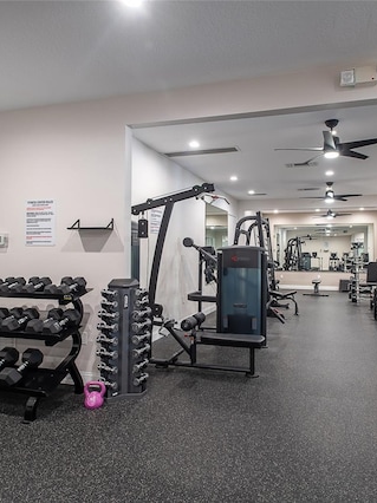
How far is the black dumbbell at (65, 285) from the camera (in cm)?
289.6
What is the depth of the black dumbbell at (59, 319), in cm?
280.1
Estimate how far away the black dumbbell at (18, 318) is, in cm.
288.1
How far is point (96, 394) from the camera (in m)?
2.702
